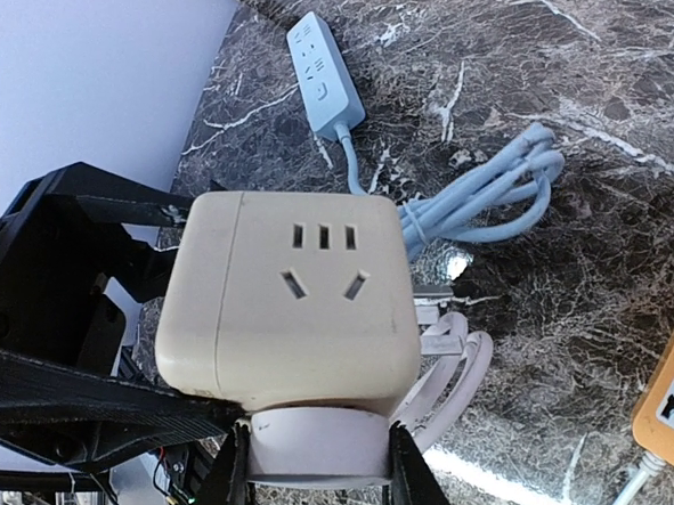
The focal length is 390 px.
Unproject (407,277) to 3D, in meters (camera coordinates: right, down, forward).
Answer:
(0.016, 0.006, 0.089)

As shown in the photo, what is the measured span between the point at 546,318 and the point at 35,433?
0.238m

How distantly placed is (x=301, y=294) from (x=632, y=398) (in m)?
0.187

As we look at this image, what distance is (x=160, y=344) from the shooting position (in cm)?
7.6

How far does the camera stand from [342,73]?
323 millimetres

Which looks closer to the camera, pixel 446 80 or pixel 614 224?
pixel 614 224

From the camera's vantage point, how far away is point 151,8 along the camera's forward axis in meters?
0.540

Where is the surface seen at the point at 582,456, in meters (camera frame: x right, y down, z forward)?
(0.132, 0.109, 0.162)

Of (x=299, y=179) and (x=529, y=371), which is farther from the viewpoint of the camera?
(x=299, y=179)

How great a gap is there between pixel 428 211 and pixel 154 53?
0.616 meters

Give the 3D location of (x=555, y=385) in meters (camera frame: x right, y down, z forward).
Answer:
(0.120, 0.073, 0.183)

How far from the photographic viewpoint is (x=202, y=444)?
0.381m

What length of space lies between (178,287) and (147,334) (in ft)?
1.765

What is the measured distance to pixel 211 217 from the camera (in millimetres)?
95

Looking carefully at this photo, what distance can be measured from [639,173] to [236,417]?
227mm

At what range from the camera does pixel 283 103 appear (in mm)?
416

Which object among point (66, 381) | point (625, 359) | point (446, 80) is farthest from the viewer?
point (446, 80)

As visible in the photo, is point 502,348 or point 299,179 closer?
point 502,348

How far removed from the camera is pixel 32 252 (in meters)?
0.105

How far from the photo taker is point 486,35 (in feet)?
0.835

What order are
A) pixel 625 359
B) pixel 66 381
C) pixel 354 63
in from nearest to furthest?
pixel 66 381, pixel 625 359, pixel 354 63

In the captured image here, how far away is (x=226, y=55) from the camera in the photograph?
573 millimetres

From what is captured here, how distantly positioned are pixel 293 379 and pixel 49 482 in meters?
0.780
